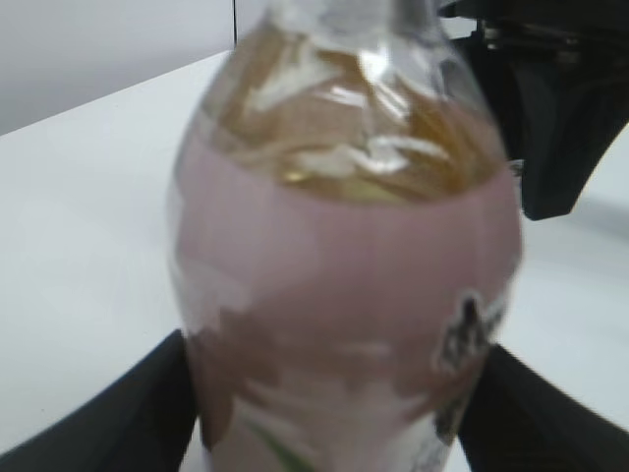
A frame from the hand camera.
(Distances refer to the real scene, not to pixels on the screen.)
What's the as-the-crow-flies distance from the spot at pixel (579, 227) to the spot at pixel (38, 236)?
0.360m

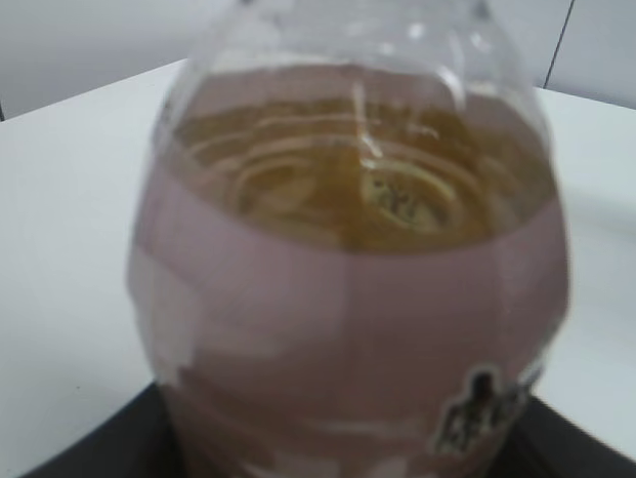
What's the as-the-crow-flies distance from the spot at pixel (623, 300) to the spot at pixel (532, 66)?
0.409m

